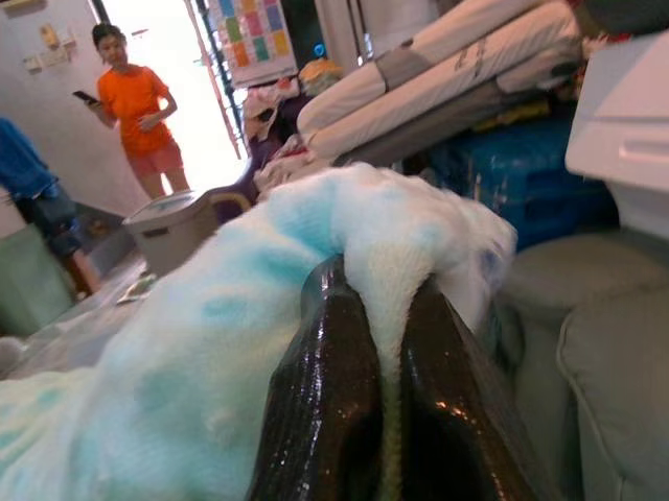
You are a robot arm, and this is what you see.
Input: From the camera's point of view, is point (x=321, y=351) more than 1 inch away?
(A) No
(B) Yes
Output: (B) Yes
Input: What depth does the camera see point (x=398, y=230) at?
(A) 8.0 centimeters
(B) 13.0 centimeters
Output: (A) 8.0 centimeters
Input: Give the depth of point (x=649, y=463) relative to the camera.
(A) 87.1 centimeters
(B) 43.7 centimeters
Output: (B) 43.7 centimeters
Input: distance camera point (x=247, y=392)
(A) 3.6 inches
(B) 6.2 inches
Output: (A) 3.6 inches
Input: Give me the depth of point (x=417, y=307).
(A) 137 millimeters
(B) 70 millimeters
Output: (B) 70 millimeters
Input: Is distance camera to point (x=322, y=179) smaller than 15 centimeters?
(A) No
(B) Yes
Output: (B) Yes
